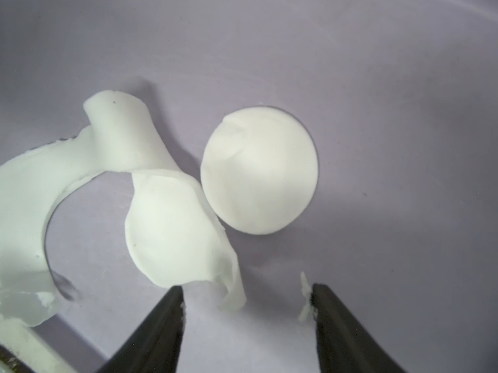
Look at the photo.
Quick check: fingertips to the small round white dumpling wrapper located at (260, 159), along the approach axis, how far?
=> 50 mm
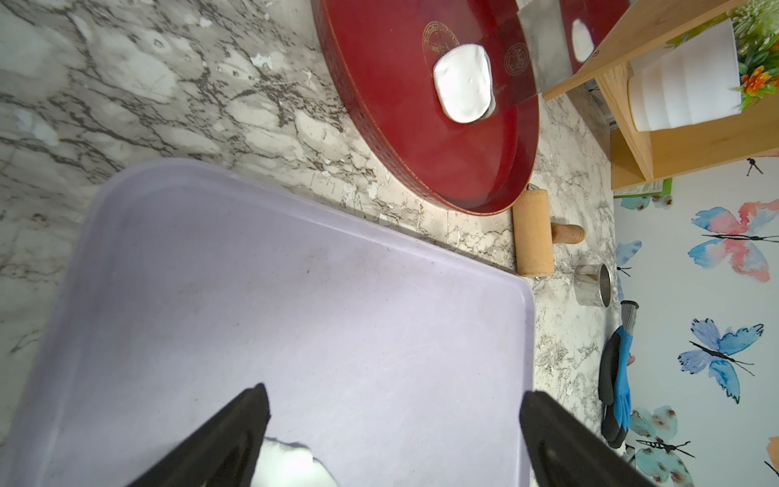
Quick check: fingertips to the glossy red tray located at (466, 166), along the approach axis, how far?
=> 228 mm
